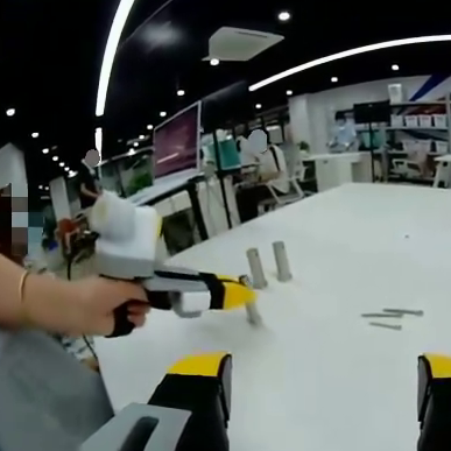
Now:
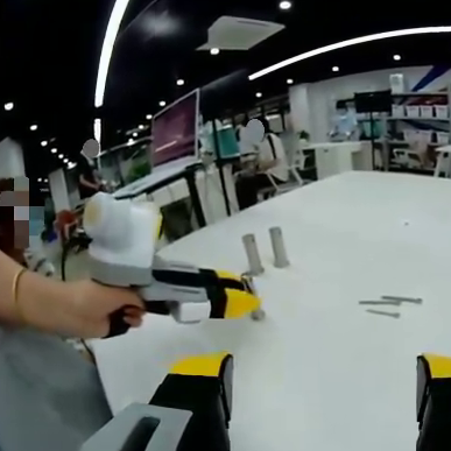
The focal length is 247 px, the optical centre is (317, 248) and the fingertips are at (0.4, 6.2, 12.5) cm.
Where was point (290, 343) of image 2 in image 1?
[292, 353]
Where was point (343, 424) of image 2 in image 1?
[344, 431]
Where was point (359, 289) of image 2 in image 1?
[360, 301]
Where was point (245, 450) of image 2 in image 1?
out of view
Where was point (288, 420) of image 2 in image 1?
[289, 426]
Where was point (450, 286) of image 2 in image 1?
[450, 297]
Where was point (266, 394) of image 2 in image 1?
[267, 401]
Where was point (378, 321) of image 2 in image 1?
[380, 333]
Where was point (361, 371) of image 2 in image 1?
[363, 381]
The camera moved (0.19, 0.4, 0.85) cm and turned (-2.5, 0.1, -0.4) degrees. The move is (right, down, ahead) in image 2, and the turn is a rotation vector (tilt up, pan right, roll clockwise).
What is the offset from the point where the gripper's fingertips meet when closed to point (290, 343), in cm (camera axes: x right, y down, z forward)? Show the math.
In image 1: (292, 353)
Lens distortion: small
Corrected for the turn = (292, 353) rotated by (2.5, -0.1, 0.4) degrees = (291, 340)
Disparity in y = 340 - 343 = -3 px, too small to triangulate
Depth by eye ≈ 25.0 cm
Right of the camera ≈ -2.9 cm
Down from the camera ≈ 10.1 cm
Offset = (right, down, depth) - fingertips = (-2.9, 10.1, 25.0) - (0.4, 6.2, 12.5) = (-3.3, 3.9, 12.5) cm
Would the fingertips close on that exact spot? no
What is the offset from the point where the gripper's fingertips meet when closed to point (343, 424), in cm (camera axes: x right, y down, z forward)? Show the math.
In image 1: (344, 431)
Lens distortion: too large to triangulate
Depth by eye ≈ 16.0 cm
Right of the camera ≈ 2.1 cm
Down from the camera ≈ 14.1 cm
Offset = (right, down, depth) - fingertips = (2.1, 14.1, 16.0) - (0.4, 6.2, 12.5) = (1.7, 7.9, 3.5) cm
Would the fingertips close on that exact spot? no
